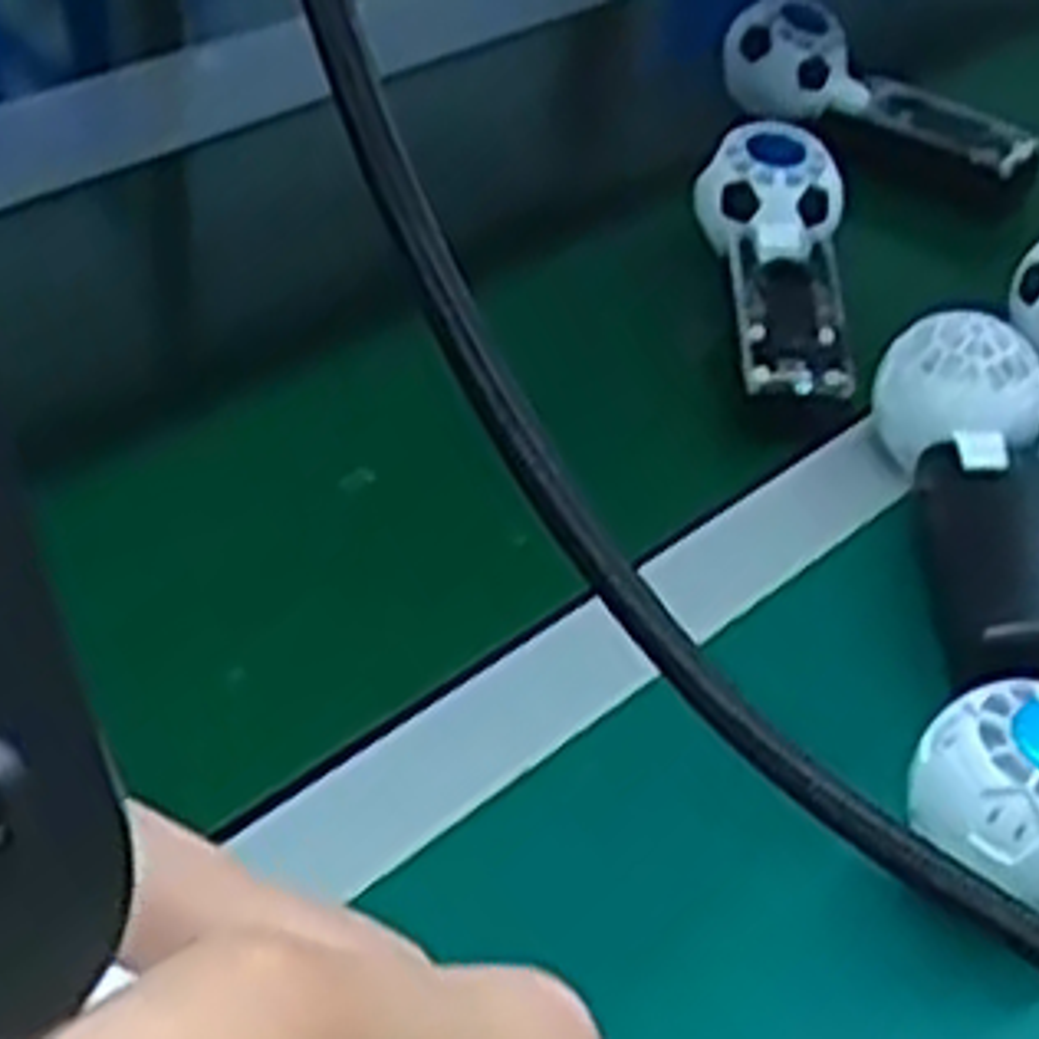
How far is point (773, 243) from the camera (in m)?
0.77
